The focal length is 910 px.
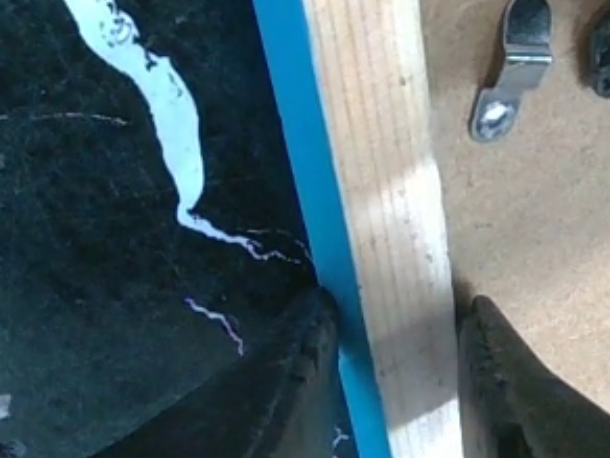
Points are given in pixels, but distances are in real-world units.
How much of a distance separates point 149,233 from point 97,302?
1.3cm

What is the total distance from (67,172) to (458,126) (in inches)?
2.12

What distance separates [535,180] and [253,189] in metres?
0.04

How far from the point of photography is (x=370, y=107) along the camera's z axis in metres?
0.12

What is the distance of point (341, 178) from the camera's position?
0.405 feet

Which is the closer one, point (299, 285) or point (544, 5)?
point (544, 5)

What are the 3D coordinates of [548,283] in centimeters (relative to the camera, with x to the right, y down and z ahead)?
(4.2, 0.9, 15.4)

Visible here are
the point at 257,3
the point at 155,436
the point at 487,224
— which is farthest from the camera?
the point at 487,224

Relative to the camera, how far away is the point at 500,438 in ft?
0.28

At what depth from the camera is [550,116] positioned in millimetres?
133

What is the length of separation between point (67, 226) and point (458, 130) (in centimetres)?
5.6

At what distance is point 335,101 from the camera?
0.12 m

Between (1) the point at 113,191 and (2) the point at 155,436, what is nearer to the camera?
(2) the point at 155,436

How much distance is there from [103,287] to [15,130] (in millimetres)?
28

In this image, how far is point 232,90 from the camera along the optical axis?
0.12 meters

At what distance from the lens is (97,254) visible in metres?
0.13

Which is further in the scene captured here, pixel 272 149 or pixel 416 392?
pixel 416 392

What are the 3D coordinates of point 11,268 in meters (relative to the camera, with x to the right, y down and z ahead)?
(-0.039, 0.005, 0.127)

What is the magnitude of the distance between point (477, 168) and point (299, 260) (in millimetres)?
32

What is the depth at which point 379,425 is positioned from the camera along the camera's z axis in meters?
0.16

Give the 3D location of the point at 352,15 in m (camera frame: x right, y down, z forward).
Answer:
(0.006, -0.026, 0.111)

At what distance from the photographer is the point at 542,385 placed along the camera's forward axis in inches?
3.90

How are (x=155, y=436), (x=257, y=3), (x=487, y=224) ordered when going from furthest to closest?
(x=487, y=224) > (x=257, y=3) > (x=155, y=436)
